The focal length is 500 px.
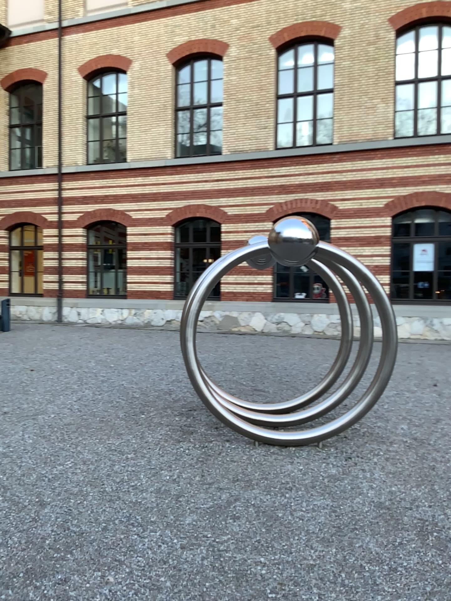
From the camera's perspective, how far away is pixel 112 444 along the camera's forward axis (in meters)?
4.61

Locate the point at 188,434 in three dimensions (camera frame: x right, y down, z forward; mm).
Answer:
(-364, 1395, 4930)

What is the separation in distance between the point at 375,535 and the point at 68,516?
1.97 metres

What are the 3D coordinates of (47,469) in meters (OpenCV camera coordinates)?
(-1.43, 1.42, 4.01)

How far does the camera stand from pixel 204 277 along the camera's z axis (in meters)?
4.86

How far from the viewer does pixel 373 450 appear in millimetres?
4516

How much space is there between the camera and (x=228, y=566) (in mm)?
2738

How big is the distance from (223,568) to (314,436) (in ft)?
7.39

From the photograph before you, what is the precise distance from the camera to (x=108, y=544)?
9.59 ft

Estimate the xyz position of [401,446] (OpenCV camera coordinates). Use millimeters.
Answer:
(1644, 1413, 4609)

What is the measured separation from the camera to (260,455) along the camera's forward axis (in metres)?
4.42

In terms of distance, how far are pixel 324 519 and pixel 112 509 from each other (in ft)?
4.65

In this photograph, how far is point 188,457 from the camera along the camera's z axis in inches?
170

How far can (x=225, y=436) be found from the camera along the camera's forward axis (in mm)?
4895

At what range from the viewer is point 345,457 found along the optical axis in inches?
172
